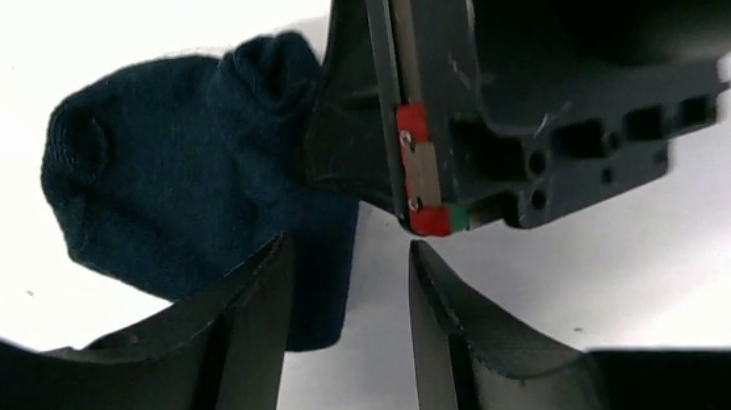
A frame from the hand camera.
- How far are the tips of the gripper jaws from the navy sock?
- 6.0 centimetres
